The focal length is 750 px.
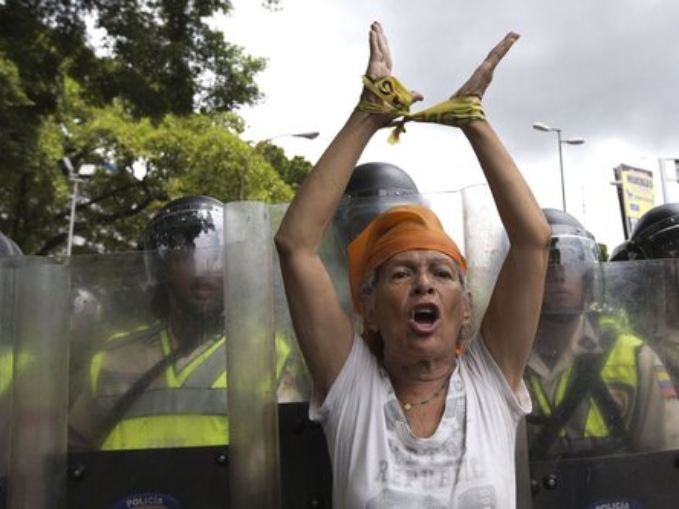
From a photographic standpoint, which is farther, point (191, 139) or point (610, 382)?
point (191, 139)

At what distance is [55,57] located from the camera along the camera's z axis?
9618 mm

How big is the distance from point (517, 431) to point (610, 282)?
0.59m

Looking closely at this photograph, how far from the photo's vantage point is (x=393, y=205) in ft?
8.12

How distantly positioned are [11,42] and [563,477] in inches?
333

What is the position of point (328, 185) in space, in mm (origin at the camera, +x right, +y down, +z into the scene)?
(-31, -197, 2166)

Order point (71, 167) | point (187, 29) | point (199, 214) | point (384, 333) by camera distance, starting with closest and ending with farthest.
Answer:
point (384, 333), point (199, 214), point (187, 29), point (71, 167)

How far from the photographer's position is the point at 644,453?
2343 mm

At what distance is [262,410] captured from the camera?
2261 mm

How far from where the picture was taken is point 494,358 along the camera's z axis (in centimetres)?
219

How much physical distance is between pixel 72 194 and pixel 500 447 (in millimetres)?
19213

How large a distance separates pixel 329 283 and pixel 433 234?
34 cm

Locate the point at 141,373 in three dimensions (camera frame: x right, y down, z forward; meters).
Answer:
(-0.61, 0.37, 2.39)

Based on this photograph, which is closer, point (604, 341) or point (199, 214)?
point (604, 341)

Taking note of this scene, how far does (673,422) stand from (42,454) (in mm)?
1950

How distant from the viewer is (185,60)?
351 inches

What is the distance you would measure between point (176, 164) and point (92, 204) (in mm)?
2672

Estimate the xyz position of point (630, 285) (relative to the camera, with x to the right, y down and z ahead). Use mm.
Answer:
(967, 102, 2430)

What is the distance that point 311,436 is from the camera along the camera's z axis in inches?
92.8

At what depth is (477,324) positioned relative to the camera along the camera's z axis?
2.48 m

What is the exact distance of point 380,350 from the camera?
7.53 feet

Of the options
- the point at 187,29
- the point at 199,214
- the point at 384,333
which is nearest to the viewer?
the point at 384,333

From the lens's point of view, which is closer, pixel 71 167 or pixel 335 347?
pixel 335 347
